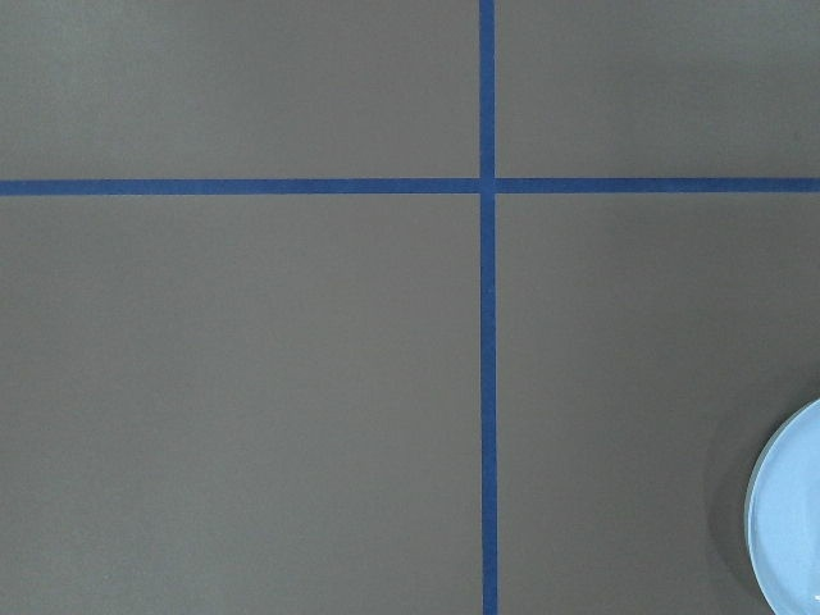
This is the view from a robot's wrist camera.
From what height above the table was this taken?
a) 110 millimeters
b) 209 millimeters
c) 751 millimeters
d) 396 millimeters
d)
